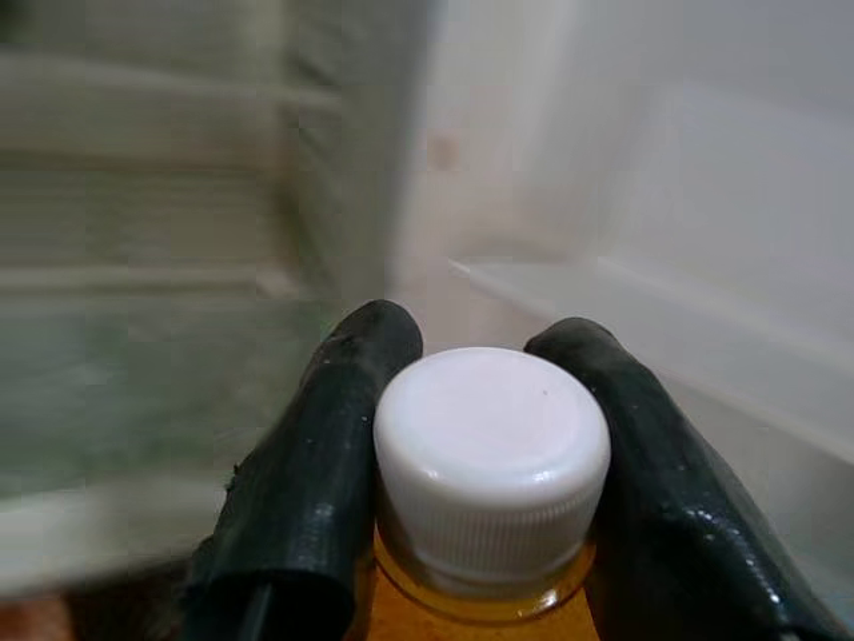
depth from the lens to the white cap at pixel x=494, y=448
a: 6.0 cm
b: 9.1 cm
a
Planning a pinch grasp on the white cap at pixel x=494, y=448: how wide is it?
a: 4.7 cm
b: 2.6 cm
b
